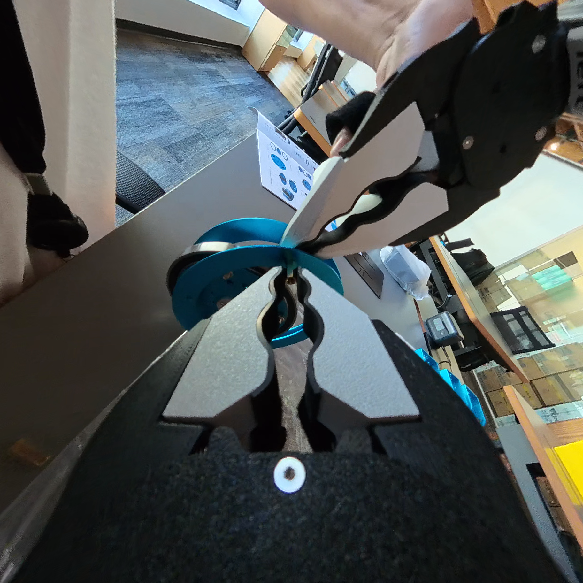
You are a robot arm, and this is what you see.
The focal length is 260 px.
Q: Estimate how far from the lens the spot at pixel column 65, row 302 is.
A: Approximately 16.1 centimetres
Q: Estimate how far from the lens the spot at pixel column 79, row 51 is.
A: Approximately 16.1 centimetres
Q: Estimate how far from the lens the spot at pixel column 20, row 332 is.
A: Approximately 14.0 centimetres
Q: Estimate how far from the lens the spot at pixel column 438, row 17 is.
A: Approximately 15.8 centimetres
